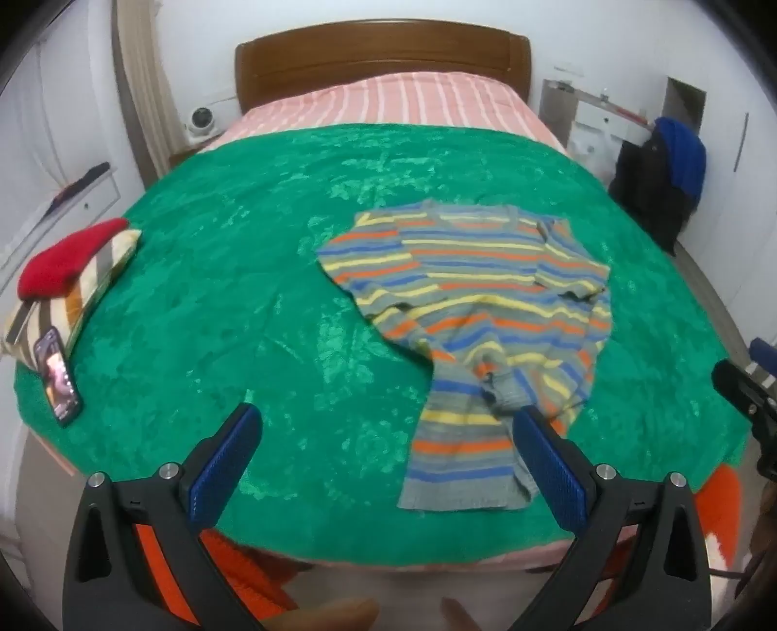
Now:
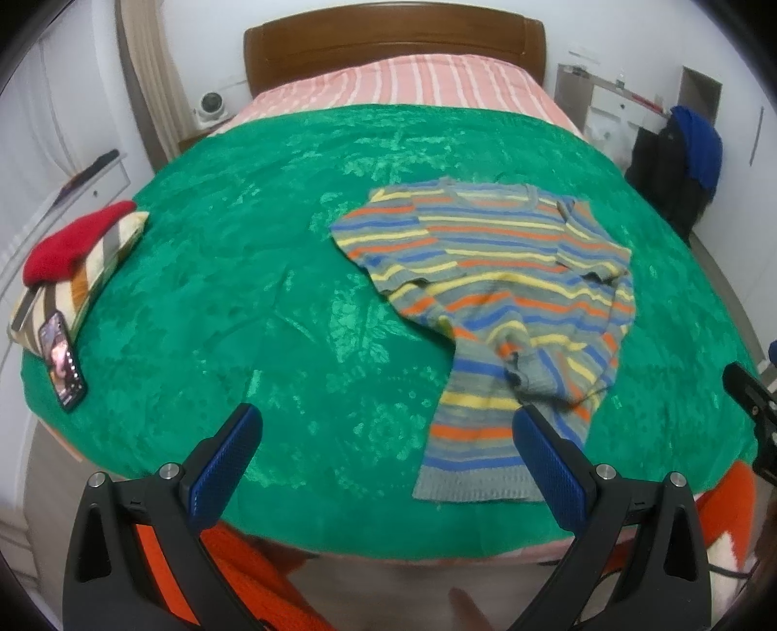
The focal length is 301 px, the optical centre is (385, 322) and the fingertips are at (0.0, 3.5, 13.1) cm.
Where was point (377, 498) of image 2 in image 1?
[364, 508]
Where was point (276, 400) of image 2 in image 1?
[268, 417]
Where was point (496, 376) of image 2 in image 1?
[472, 394]
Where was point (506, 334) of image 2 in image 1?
[482, 354]
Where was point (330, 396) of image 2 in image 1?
[319, 414]
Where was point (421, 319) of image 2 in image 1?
[403, 341]
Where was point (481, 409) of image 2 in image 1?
[460, 425]
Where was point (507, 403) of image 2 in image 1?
[484, 418]
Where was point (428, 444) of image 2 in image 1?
[410, 458]
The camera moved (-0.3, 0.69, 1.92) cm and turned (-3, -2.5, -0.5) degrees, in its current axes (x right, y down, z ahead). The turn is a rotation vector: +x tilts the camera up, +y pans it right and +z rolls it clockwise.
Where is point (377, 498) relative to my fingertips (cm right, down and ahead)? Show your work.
Same point in image 1: (364, 508)
Lens distortion: too large to triangulate
Depth ≈ 20.5 cm
Right of the camera ≈ -0.6 cm
Down from the camera ≈ 13.7 cm
From the fingertips = (right, down, depth) - fingertips = (-0.6, 13.7, 20.5) - (0.0, 3.5, 13.1) = (-0.6, 10.2, 7.4) cm
Would closing now pinch that exact spot? no
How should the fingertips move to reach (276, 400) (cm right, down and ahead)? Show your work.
Same point in image 1: (268, 417)
Lens distortion: small
Corrected for the turn = (268, 417) rotated by (3, 2.5, 0.5) degrees = (284, 398)
Parallax in x = 284 - 276 = 8 px, too small to triangulate
Depth ≈ 25.9 cm
Right of the camera ≈ -10.0 cm
Down from the camera ≈ 7.2 cm
From the fingertips = (right, down, depth) - fingertips = (-10.0, 7.2, 25.9) - (0.0, 3.5, 13.1) = (-10.0, 3.7, 12.8) cm
Would closing now pinch that exact spot? no
